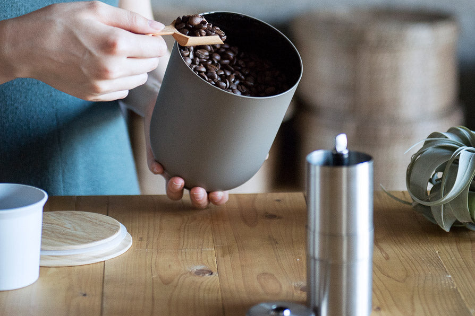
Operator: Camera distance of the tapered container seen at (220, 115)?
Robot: Close to 88.8 centimeters.
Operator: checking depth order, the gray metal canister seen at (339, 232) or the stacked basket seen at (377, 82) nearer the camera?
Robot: The gray metal canister is closest.
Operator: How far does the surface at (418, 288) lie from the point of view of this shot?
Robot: Approximately 83.9 centimeters.
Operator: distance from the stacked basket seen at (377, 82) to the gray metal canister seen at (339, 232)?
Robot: Just about 113.1 centimeters.
